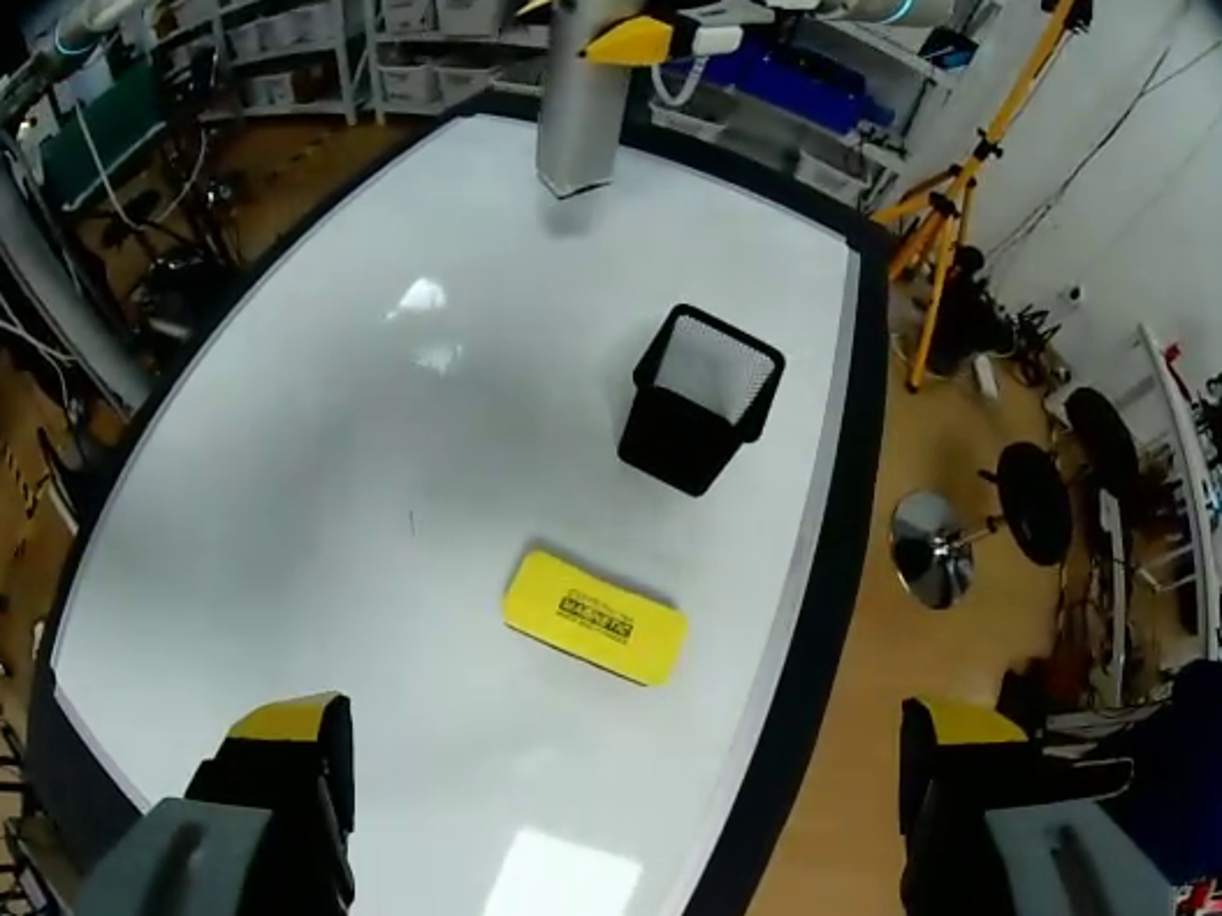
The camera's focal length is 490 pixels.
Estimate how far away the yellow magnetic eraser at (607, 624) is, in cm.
29.3
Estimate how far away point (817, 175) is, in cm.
146.9
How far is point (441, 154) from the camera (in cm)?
47.8
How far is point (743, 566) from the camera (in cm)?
34.1
